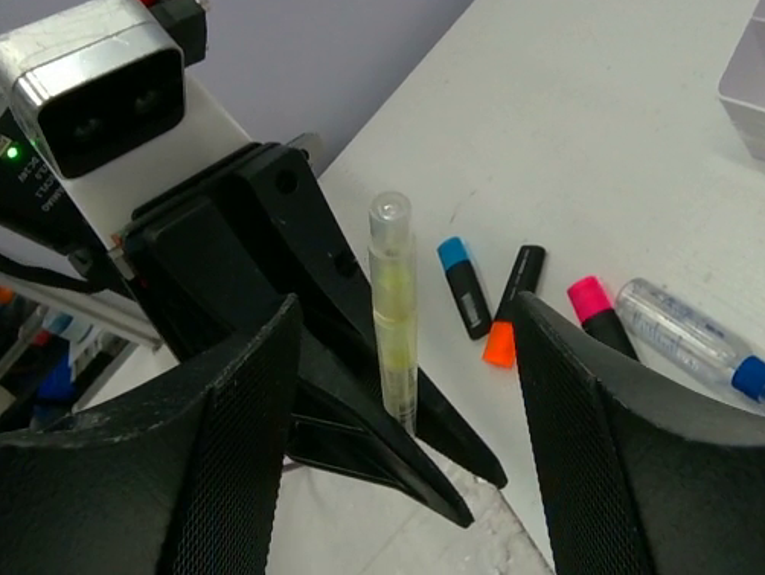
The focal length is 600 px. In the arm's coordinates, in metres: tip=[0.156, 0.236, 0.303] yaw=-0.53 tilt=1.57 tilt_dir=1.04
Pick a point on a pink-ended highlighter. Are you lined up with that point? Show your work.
Pink-ended highlighter: pixel (601, 322)
Going straight down, the gripper lands at: (747, 519)
Error right in the image ≈ -0.050 m
Error up in the image ≈ 0.133 m
Image right, in the arm's axes = (cos(yaw), sin(yaw)) = (cos(-0.53), sin(-0.53)) = (0.863, -0.506)
Image up, in the arm's axes = (-sin(yaw), cos(yaw)) = (0.506, 0.863)
Move = error right · image right + error up · image up = -0.050 · (0.863, -0.506) + 0.133 · (0.506, 0.863) = (0.024, 0.140) m
Goal = tip + move = (0.156, 0.236) + (0.024, 0.140) = (0.180, 0.376) m
Length of the move = √(0.024² + 0.140²) = 0.142 m
Lined up (within 0.02 m)? 0.142 ≥ 0.02, so no
